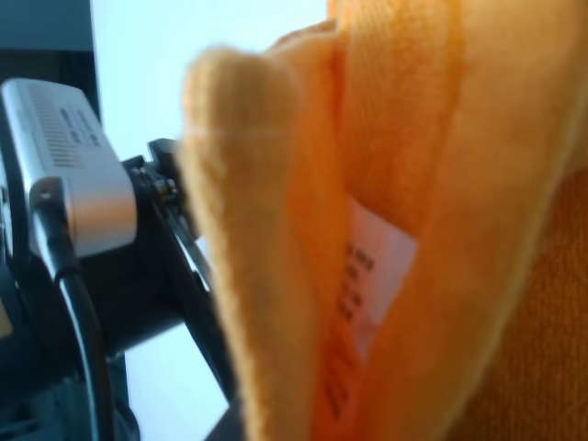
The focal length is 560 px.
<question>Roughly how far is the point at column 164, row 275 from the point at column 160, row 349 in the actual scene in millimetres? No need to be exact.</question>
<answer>301 millimeters</answer>
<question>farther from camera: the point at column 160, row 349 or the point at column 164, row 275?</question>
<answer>the point at column 160, row 349</answer>
